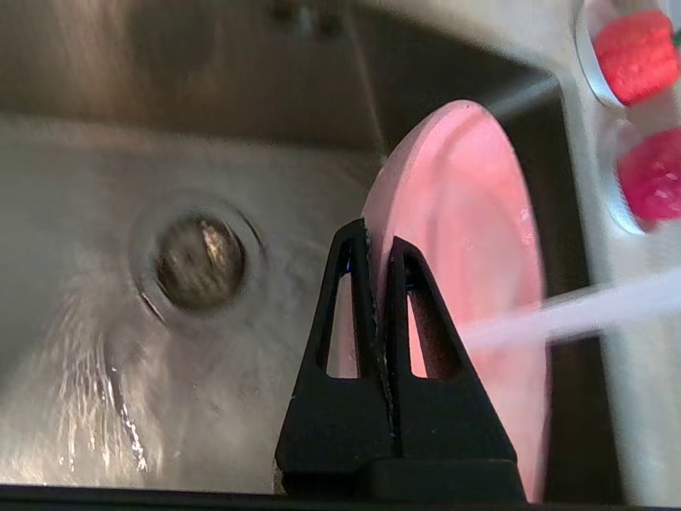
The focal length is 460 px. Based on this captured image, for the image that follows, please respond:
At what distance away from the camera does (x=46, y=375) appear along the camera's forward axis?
0.33m

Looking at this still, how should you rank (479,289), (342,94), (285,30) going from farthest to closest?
(342,94) > (285,30) > (479,289)

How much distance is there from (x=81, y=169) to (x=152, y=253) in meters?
0.09

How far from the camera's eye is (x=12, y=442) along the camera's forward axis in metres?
0.31

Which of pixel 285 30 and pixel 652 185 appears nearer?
pixel 285 30

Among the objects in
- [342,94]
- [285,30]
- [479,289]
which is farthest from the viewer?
[342,94]

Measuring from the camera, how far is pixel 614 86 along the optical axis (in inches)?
16.23

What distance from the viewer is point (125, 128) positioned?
14.93 inches

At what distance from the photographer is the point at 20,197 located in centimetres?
33.5

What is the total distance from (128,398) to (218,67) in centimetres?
25.9

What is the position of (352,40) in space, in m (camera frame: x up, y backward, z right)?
(0.145, -0.317, 0.008)

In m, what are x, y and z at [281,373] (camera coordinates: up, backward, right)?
(-0.116, -0.453, -0.057)

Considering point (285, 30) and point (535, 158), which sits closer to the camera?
point (285, 30)

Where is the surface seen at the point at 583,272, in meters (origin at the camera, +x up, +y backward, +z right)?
(-0.015, -0.411, 0.212)

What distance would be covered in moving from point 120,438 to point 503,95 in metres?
0.44

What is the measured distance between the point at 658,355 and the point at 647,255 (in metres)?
0.09

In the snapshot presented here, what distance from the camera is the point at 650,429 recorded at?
0.40m

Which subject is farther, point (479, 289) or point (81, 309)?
point (81, 309)

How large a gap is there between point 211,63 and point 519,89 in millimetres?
277

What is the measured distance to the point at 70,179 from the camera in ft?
1.18

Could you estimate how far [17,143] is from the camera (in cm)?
33.9

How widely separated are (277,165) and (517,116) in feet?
0.79

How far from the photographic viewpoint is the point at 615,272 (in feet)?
1.36
